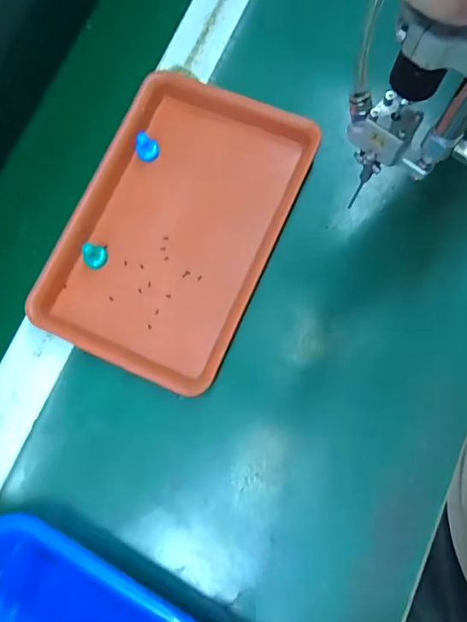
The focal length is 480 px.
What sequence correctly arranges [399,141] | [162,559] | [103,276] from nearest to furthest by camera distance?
[399,141], [162,559], [103,276]

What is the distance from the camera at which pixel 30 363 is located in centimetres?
38.7

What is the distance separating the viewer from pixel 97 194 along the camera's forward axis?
403 millimetres

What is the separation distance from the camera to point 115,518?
1.186ft

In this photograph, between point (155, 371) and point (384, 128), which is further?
point (155, 371)

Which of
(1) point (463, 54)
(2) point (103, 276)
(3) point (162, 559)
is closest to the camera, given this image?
(1) point (463, 54)

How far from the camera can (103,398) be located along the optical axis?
0.39 m

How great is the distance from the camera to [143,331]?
38.5 centimetres

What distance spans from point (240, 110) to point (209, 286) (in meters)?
0.15

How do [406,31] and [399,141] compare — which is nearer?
[406,31]

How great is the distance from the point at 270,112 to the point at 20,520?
1.200 feet

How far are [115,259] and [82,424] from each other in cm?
13.6

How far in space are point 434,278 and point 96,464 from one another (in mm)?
308

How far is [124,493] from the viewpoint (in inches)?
14.50

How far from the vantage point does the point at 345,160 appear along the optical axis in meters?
0.40

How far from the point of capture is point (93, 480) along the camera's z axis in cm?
36.9

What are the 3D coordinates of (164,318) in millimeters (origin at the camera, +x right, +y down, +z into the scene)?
(-55, 6, 385)

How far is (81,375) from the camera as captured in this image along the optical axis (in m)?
0.39

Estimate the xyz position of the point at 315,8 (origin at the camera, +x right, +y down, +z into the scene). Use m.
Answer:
(0.080, -0.296, 0.470)

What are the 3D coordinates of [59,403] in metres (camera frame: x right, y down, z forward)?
(-0.138, 0.074, 0.381)

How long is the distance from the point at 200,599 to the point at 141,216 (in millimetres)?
297

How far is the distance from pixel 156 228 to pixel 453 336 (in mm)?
257

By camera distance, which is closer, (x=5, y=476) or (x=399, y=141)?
(x=399, y=141)
